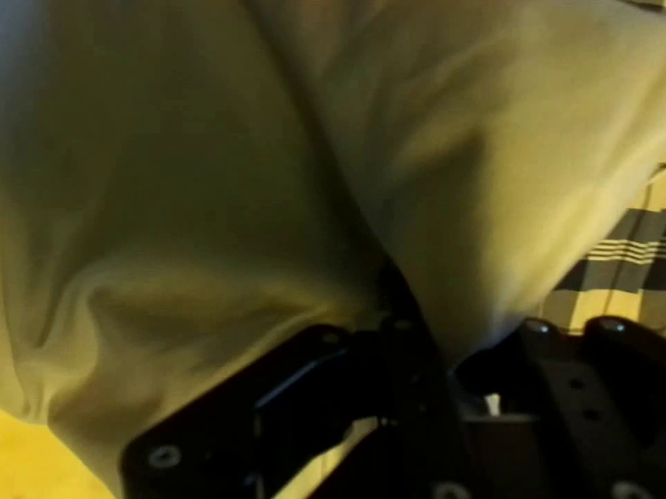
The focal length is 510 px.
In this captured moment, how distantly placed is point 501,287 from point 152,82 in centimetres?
11.9

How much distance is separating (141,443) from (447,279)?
73 mm

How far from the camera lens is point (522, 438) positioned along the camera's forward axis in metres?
0.09

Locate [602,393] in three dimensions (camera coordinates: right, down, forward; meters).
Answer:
(0.048, 0.026, 0.093)

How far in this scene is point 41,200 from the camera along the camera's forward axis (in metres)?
0.17

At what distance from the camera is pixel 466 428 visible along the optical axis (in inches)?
3.50

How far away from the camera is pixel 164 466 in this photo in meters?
0.08

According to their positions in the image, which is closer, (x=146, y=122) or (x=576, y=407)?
(x=576, y=407)

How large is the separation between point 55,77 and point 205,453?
0.14 metres

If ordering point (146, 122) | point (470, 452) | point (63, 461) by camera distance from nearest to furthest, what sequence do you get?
point (470, 452) → point (146, 122) → point (63, 461)

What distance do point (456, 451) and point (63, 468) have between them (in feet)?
0.88

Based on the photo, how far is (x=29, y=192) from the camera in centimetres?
16.6

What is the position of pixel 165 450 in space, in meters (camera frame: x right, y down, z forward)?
(-0.028, 0.034, 0.084)

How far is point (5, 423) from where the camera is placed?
0.25 metres

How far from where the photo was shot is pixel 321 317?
0.15 m

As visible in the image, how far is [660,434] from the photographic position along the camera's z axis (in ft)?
0.34

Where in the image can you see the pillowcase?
(163, 208)
